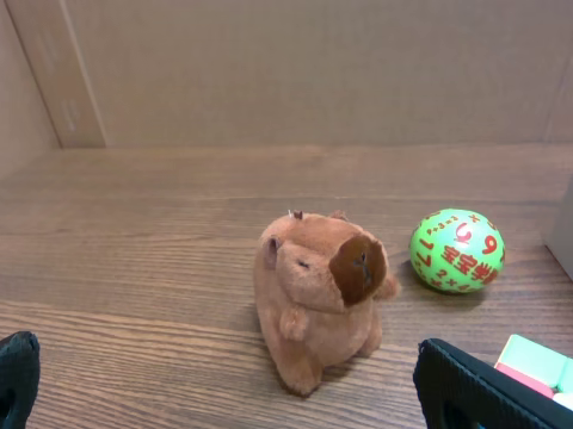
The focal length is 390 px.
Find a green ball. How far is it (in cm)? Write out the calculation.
Pixel: (456, 243)
Edge pixels: (457, 210), (457, 292)
Span in the image = 292 - 210 = 82 px
Real span: about 6.2 cm
Distance from the camera = focal length * real span / span in the image = 390 * 6.2 / 82 = 29.5 cm
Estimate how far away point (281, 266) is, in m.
0.229
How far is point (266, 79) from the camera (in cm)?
56.0
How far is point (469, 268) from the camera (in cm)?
27.6
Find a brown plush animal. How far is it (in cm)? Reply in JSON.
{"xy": [322, 279], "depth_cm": 21.1}
